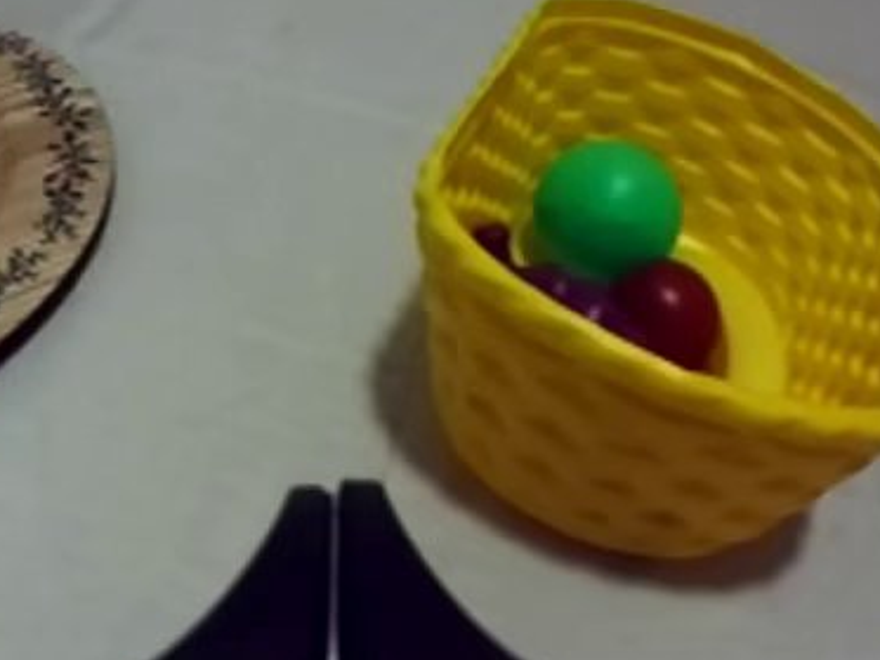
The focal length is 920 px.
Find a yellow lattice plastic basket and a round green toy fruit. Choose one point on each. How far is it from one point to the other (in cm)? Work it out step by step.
Yellow lattice plastic basket: at (661, 456), depth: about 24.9 cm
Round green toy fruit: at (605, 203), depth: about 35.1 cm
Difference across the image: about 8.3 cm
Depth difference = 35.1 - 24.9 = 10.2 cm
Distance = sqrt(difference across the image^2 + depth difference^2) = sqrt(8.3^2 + 10.2^2) = 13.2 cm
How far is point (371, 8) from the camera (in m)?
0.542
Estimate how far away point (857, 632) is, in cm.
29.4
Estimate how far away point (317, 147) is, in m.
0.438
